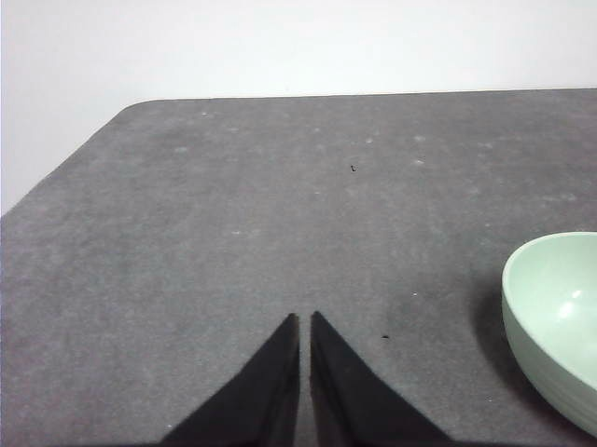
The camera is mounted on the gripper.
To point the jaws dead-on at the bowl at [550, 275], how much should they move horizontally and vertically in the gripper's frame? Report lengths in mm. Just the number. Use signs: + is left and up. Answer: -150, -51
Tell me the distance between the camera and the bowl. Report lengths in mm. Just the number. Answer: 263
